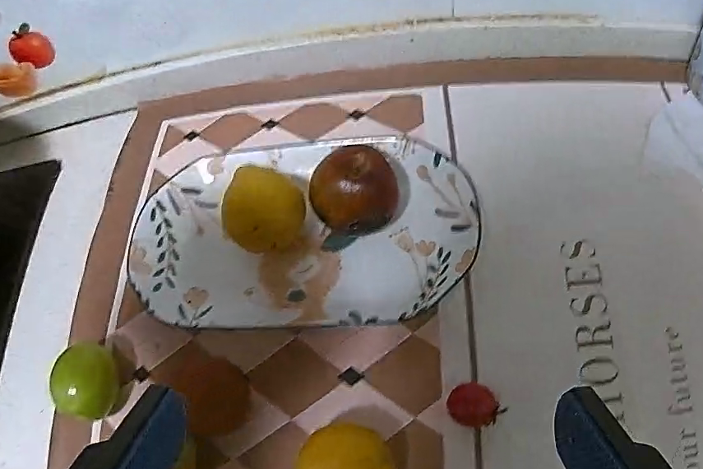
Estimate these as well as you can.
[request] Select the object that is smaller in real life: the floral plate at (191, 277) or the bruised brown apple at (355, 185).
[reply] the bruised brown apple
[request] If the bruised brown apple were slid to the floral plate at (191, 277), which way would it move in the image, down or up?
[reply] down
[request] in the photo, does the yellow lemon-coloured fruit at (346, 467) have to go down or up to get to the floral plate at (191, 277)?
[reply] up
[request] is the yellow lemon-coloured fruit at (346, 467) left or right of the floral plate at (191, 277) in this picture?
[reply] right
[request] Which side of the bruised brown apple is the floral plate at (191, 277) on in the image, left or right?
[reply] left
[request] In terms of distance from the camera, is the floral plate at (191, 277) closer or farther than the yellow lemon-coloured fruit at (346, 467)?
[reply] farther
